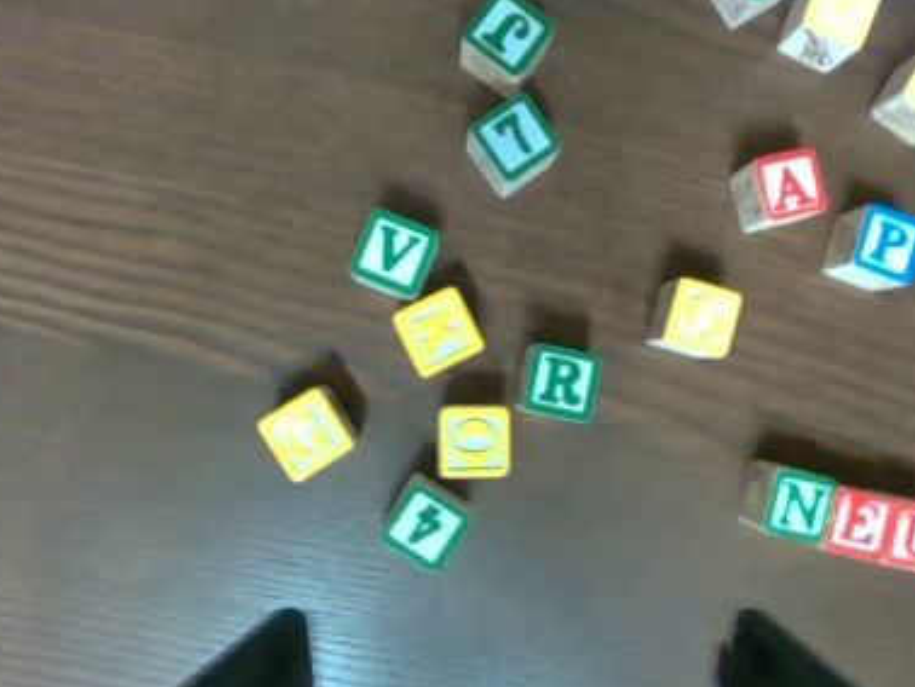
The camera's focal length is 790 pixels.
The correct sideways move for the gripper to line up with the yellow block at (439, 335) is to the left.
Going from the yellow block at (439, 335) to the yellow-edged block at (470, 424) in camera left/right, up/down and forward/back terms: 1.3cm right, 3.8cm down and 0.2cm forward.
